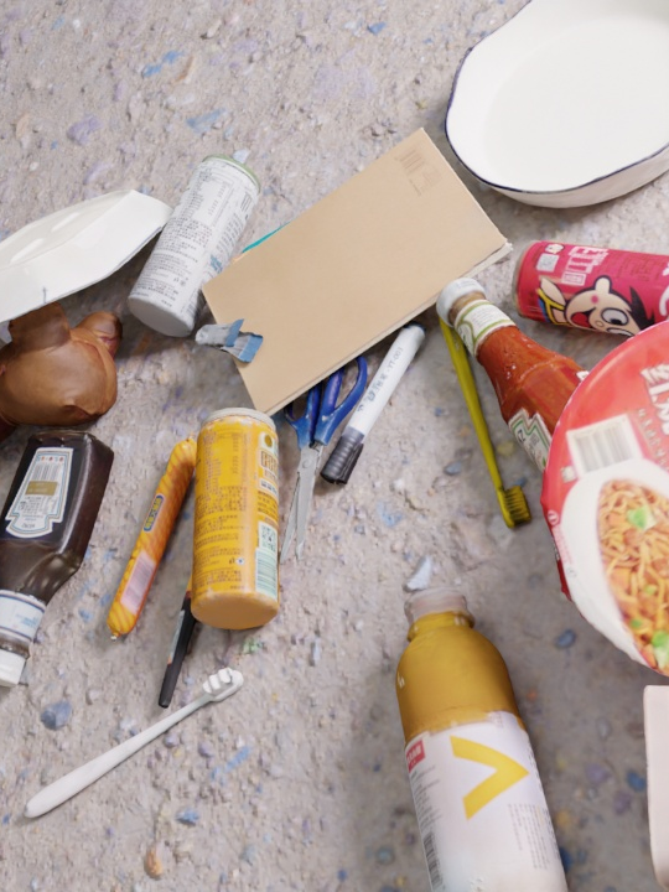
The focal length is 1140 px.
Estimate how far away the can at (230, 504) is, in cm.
77.5
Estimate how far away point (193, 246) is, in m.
0.899
